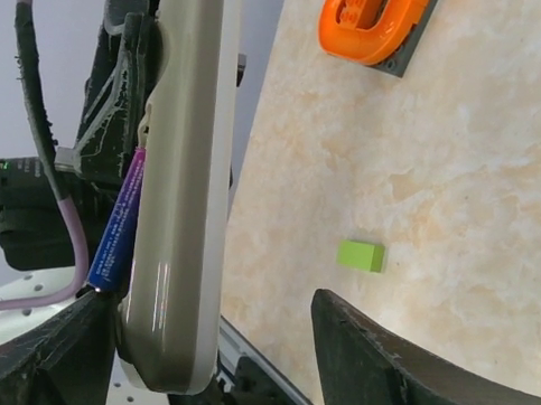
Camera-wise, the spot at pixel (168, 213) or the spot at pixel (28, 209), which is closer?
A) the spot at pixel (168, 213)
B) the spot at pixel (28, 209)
A
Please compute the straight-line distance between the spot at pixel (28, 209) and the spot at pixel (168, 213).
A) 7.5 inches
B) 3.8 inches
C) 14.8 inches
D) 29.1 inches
A
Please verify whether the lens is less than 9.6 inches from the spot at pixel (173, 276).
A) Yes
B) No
A
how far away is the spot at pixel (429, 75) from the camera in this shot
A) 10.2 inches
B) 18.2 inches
B
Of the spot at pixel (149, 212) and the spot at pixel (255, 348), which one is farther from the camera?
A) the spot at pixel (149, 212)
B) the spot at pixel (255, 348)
B
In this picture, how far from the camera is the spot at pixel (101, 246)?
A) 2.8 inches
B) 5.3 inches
B
